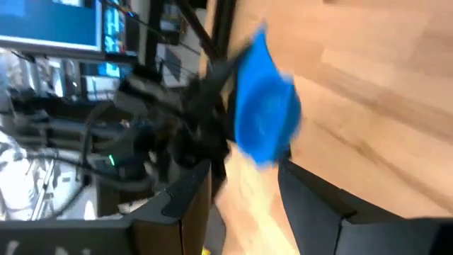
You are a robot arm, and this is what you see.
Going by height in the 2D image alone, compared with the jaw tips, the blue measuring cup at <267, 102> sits higher.
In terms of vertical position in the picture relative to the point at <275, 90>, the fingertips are further down.
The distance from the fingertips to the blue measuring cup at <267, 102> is 1.9 in.
